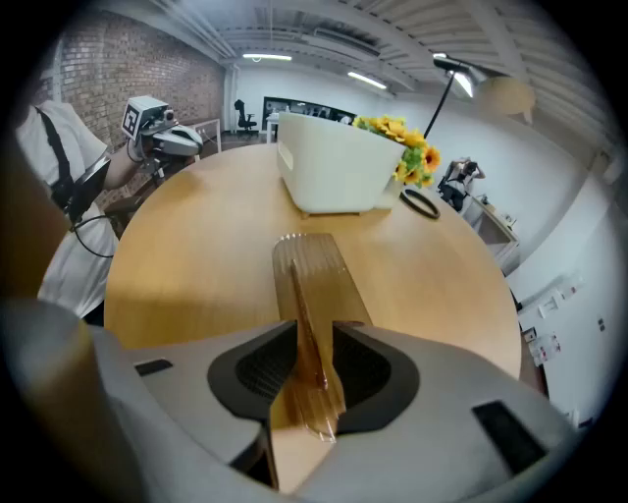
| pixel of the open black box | open black box not visible |
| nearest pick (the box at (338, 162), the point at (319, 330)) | the point at (319, 330) |
